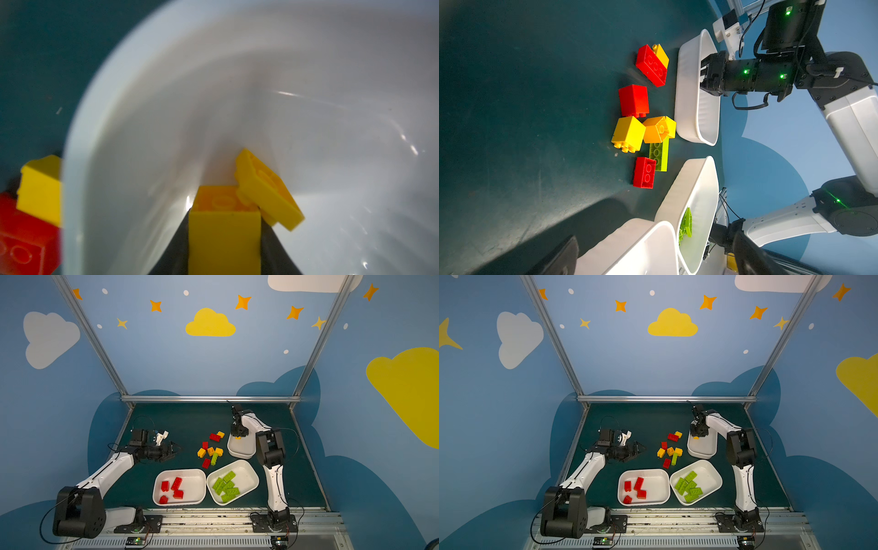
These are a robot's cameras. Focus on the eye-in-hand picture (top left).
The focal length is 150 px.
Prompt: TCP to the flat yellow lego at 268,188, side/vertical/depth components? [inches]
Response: right by 0.8 inches; up by 1.4 inches; back by 0.6 inches

